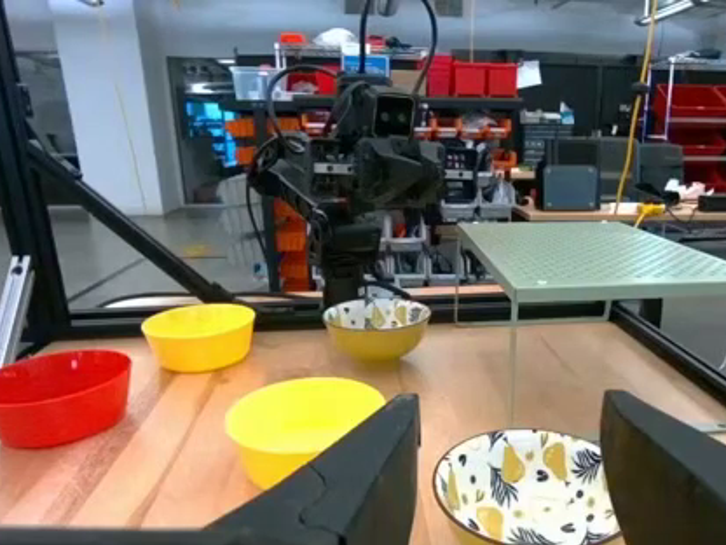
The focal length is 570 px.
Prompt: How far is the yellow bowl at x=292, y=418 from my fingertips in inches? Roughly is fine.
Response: about 16 inches

